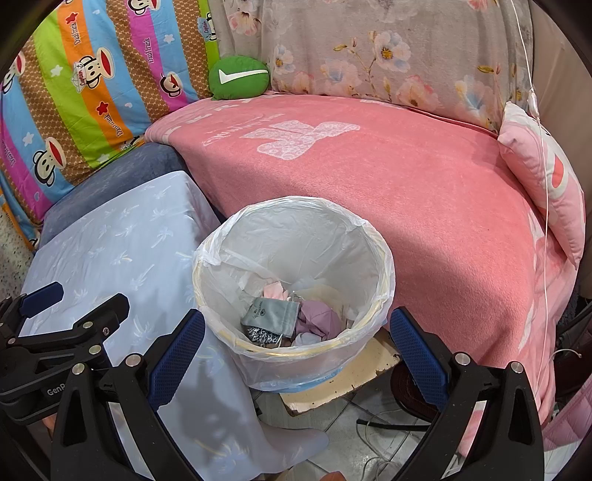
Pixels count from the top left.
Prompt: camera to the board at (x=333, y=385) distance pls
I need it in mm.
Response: 377 mm

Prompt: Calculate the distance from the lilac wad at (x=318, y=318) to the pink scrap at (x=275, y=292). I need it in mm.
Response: 131 mm

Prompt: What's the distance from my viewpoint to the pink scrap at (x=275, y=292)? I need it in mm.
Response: 459 mm

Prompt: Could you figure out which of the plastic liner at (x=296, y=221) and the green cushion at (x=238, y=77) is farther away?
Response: the green cushion

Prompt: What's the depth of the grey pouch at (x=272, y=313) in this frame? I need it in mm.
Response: 408 mm

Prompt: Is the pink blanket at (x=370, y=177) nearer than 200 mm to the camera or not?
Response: no

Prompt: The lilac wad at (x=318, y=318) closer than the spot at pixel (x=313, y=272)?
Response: yes

